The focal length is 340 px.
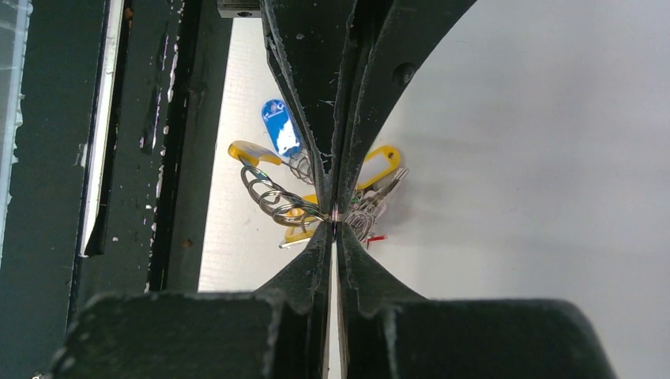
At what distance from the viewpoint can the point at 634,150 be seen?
0.291 m

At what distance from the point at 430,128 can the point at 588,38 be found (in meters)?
0.156

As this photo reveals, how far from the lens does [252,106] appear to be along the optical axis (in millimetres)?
282

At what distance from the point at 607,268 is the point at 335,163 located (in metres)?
0.299

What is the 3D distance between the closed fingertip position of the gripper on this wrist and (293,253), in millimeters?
146

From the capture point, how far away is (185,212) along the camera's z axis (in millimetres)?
296

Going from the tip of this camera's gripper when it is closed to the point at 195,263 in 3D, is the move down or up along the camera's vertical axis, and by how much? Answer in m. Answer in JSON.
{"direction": "down", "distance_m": 0.047}

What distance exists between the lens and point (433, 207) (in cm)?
28.8

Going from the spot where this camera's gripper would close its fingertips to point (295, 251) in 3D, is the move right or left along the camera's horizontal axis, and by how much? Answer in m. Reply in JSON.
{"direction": "left", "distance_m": 0.034}

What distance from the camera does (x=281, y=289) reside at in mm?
78

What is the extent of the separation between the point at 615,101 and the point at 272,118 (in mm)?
292

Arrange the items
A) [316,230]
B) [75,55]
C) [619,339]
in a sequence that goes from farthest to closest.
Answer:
[619,339] → [75,55] → [316,230]

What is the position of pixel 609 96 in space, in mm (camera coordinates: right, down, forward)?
(233, -80, 289)

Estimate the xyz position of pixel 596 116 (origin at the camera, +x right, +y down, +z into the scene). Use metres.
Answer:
(0.222, -0.063, 0.289)

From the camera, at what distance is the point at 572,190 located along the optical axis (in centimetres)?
29.1

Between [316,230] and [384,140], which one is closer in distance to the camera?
[316,230]

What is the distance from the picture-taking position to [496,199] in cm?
28.9

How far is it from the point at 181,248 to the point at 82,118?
5.23 inches

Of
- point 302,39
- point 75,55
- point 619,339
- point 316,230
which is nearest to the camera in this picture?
point 302,39

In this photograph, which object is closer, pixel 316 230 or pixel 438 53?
pixel 316 230

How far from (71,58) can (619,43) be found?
0.457m

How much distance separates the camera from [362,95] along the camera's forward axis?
0.351 feet

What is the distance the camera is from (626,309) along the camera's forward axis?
11.60 inches

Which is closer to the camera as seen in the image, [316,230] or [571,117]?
[316,230]

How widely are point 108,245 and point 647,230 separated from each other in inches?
18.13

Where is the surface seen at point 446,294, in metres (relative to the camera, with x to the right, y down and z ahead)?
(0.093, 0.090, 0.291)

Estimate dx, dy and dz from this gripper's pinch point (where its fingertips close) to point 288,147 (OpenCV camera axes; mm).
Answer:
(-37, -50, 115)
